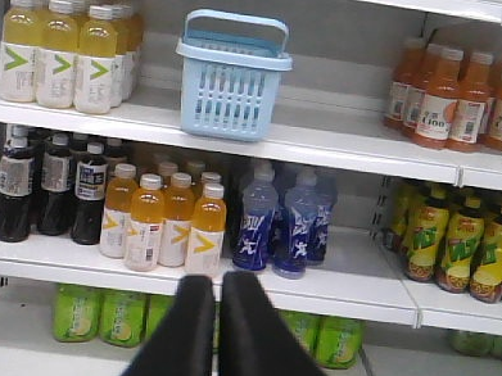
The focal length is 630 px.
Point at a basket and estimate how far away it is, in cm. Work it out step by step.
Position in the image: (231, 75)
Edge pixels: (183, 69), (280, 83)
Apparent size = √((280 − 183)² + (83 − 69)²) = 98 px
Real size ≈ 16.5 cm
Distance from the camera = focal length × real size ÷ apparent size = 630 × 16.5 ÷ 98 = 106.1 cm
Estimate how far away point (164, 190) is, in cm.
124.5
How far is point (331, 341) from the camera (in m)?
1.416
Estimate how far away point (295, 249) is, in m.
1.271
